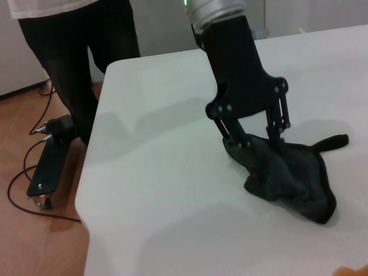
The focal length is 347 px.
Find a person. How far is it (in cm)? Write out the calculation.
Position in the image: (75, 52)
Edges: (47, 72), (134, 24)
Size in pixels = √((134 - 47)² + (72 - 24)²) = 99 px
Real size ≈ 37.9 cm
Depth = focal length · real size / size in pixels = 347 · 37.9 / 99 = 132.8 cm
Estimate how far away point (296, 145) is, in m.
0.409
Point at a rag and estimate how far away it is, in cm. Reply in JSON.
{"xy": [290, 175], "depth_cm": 34.8}
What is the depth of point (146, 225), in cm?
35.6
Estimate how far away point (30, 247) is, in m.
1.270
